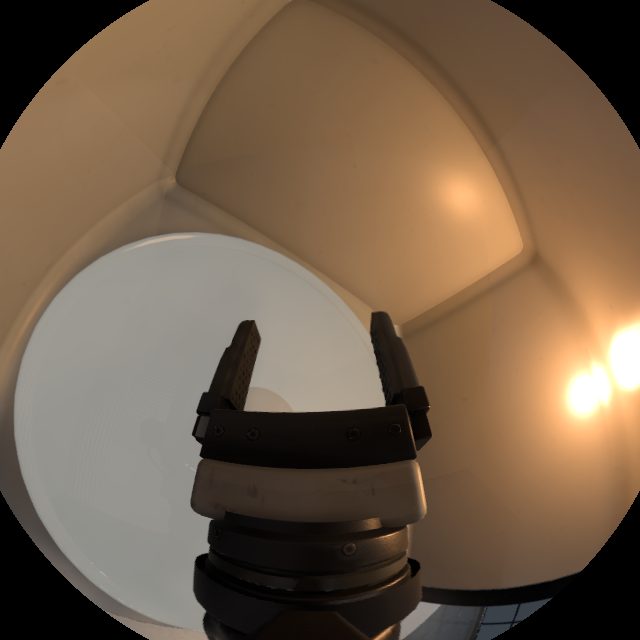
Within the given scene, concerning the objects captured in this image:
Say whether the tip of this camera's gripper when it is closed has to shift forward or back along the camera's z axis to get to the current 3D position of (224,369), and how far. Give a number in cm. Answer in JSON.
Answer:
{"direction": "back", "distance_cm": 3.4}

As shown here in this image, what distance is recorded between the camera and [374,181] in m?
0.146

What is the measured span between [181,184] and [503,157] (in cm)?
27.7

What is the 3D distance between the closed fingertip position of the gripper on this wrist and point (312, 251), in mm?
104

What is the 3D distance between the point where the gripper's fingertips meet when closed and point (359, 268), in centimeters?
11.3

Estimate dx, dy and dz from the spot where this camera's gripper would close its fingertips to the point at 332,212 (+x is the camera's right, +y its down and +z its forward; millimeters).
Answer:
(15, -96, 42)

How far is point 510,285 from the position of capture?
0.174m

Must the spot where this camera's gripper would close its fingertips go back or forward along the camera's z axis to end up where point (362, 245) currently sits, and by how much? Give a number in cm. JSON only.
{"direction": "forward", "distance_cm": 6.5}

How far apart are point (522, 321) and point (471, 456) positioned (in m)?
0.138

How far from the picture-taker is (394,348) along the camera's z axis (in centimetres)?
9.8

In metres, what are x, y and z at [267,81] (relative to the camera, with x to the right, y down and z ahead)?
(-0.037, -0.168, 0.084)

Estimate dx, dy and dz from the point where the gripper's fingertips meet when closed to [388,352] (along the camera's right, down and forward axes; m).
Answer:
(0.036, 0.011, -0.032)

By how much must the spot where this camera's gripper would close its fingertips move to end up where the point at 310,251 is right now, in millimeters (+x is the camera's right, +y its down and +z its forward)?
(-5, -71, 76)

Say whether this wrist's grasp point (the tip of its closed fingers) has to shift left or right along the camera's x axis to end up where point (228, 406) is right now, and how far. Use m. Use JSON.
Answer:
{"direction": "left", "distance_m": 0.037}

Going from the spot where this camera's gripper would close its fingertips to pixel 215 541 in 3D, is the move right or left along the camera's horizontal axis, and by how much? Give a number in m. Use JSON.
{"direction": "left", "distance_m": 0.022}

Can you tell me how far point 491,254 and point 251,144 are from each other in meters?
0.251

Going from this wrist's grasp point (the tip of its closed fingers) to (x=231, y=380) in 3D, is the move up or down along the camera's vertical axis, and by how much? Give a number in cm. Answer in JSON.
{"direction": "down", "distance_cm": 2.4}

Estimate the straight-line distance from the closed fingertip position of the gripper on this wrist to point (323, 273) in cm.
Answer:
11.0

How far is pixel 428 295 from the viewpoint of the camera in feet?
0.769

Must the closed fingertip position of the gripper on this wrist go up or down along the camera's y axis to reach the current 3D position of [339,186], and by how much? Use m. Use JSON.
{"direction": "up", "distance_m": 0.111}
